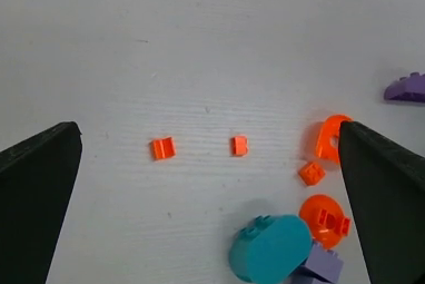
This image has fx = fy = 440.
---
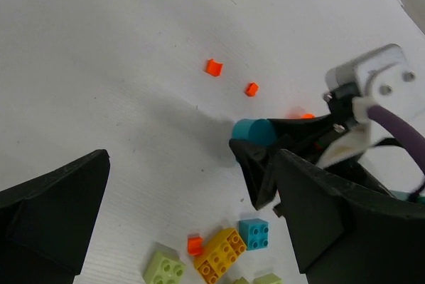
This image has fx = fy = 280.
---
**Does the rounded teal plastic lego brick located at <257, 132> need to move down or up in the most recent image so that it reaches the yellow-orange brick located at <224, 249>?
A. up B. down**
B

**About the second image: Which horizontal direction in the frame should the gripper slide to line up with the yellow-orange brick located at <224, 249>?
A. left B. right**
B

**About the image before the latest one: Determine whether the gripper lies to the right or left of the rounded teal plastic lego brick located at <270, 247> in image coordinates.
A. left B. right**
A

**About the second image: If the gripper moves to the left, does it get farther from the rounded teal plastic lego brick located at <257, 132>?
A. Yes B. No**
A

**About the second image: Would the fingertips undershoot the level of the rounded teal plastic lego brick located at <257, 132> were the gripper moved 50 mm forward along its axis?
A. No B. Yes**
B

